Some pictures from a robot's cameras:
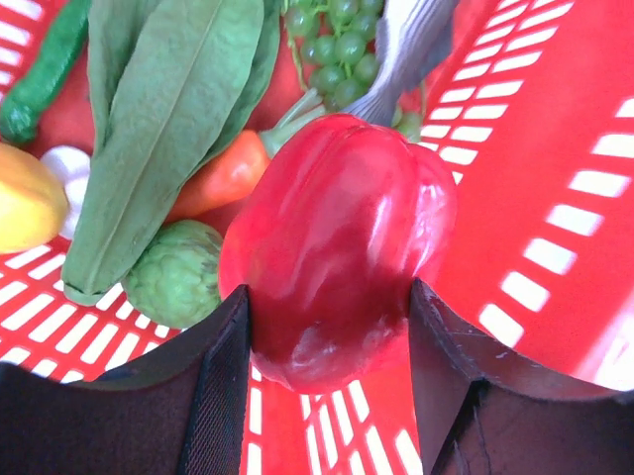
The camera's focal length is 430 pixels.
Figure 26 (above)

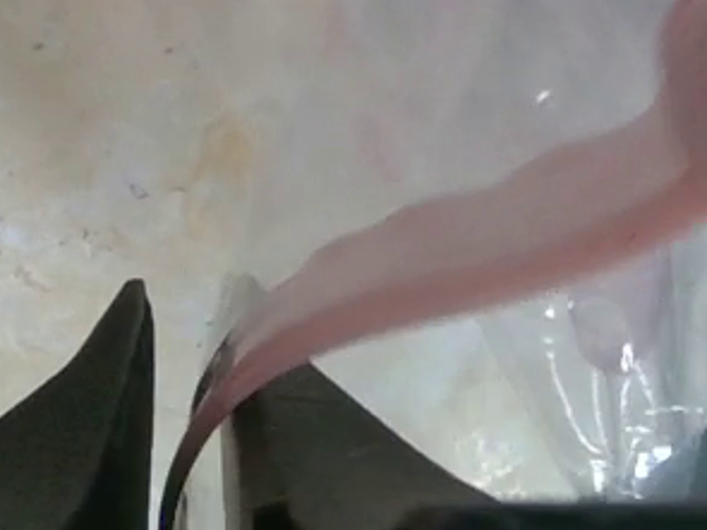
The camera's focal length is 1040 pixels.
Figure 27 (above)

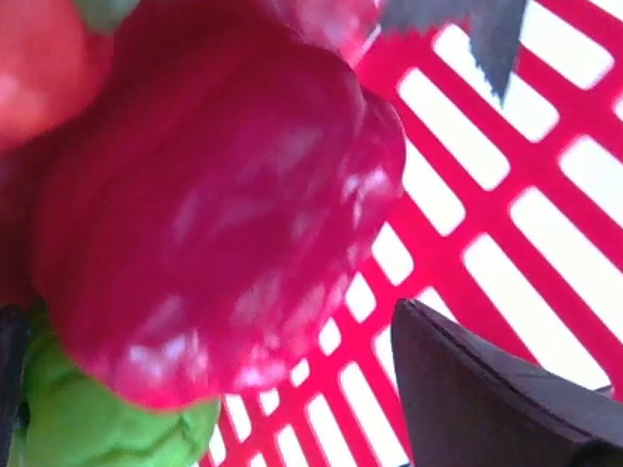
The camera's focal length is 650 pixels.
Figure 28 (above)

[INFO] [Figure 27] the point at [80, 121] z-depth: 0.275 m
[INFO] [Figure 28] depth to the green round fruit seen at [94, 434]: 0.157 m
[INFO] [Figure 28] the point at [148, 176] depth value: 0.133 m
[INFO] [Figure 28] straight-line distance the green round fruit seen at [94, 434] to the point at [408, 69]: 0.126 m
